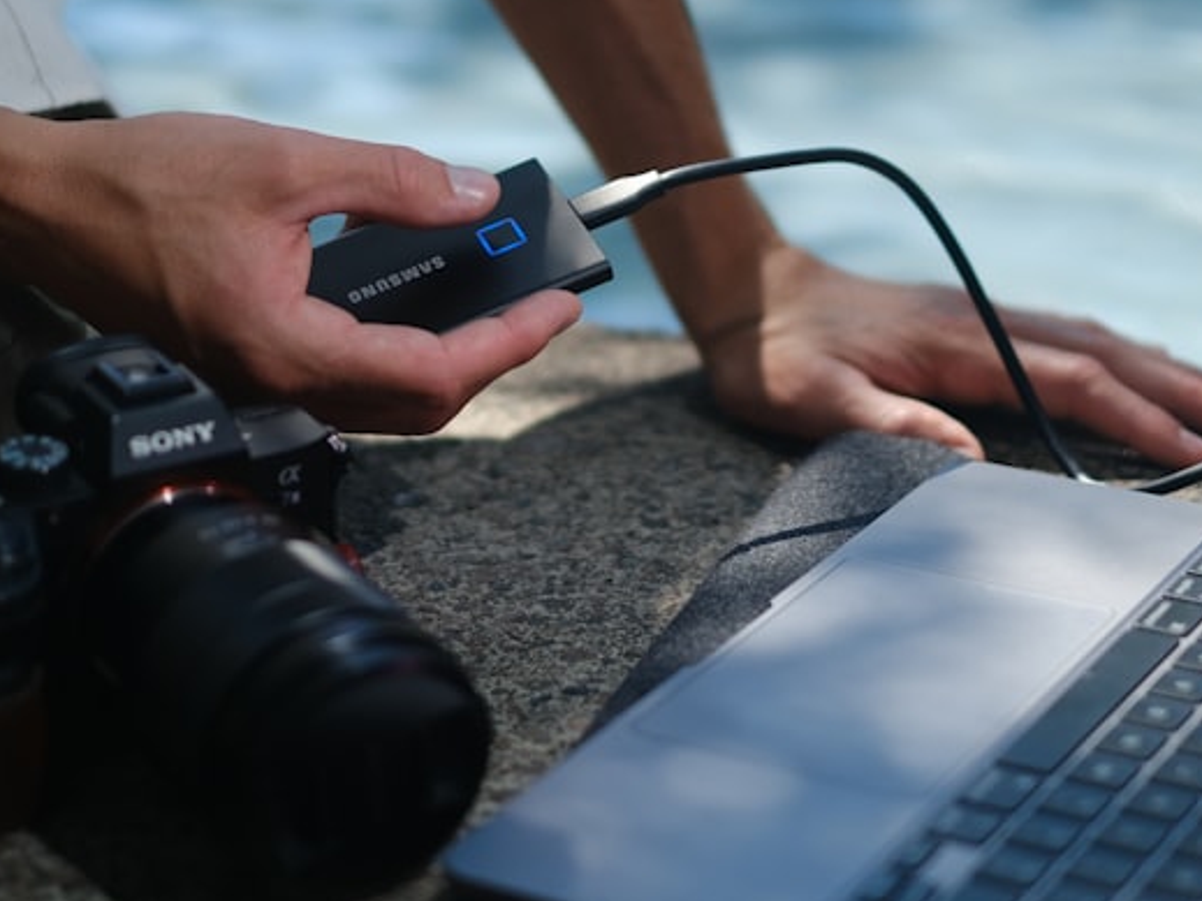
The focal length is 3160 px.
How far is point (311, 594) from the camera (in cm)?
86.9
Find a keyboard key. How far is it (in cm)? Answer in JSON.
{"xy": [1089, 700], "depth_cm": 91.6}
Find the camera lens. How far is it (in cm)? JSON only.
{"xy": [288, 691], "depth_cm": 84.1}
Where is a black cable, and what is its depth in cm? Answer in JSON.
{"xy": [1045, 427], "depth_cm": 118.8}
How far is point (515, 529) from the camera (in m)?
1.188
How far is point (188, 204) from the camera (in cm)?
102.3
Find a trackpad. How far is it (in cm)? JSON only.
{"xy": [876, 675], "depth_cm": 93.8}
